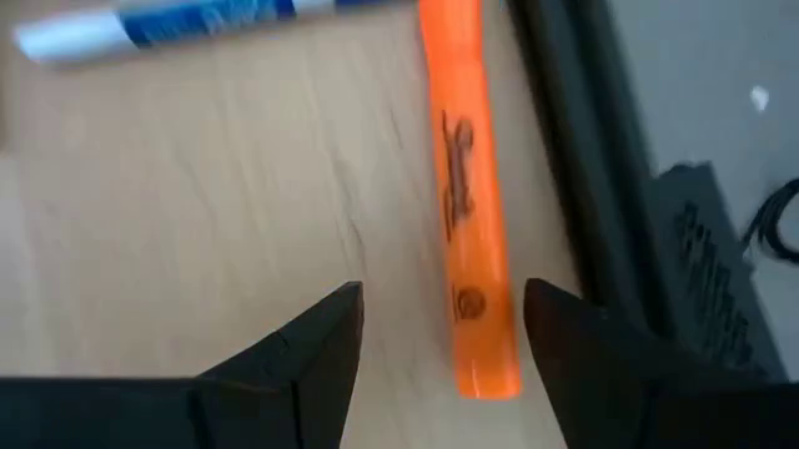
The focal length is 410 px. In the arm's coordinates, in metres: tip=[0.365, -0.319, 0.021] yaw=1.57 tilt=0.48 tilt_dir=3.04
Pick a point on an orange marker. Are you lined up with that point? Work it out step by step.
Orange marker: at (471, 205)
Where the gripper would land: (432, 293)
Gap right in the picture ≈ 0.009 m
Gap up in the picture ≈ 0.025 m
Picture right, in the arm's axes = (cos(yaw), sin(yaw)) = (cos(1.57), sin(1.57)) = (0.001, 1.000)
Picture up, in the arm's axes = (-sin(yaw), cos(yaw)) = (-1.000, 0.001)
Move = gap right × picture right + gap up × picture up = 0.009 × (0.001, 1.000) + 0.025 × (-1.000, 0.001) = (-0.025, 0.009) m
New position = tip + move = (0.365, -0.319) + (-0.025, 0.009) = (0.340, -0.310) m
Length of the move = √((-0.025)² + 0.009²) = 0.027 m
Lined up (within 0.02 m)? 0.027 ≥ 0.02, so no
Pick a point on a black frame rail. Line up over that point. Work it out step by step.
Black frame rail: at (587, 187)
Where the gripper would land: (432, 293)
Gap right in the picture ≈ 0.044 m
Gap up in the picture ≈ 0.031 m
Picture right, in the arm's axes = (cos(yaw), sin(yaw)) = (cos(1.57), sin(1.57)) = (0.001, 1.000)
Picture up, in the arm's axes = (-sin(yaw), cos(yaw)) = (-1.000, 0.001)
Move = gap right × picture right + gap up × picture up = 0.044 × (0.001, 1.000) + 0.031 × (-1.000, 0.001) = (-0.031, 0.044) m
New position = tip + move = (0.365, -0.319) + (-0.031, 0.044) = (0.334, -0.275) m
Length of the move = √((-0.031)² + 0.044²) = 0.054 m
Lined up to begin with (within 0.02 m)? 0.054 ≥ 0.02, so no
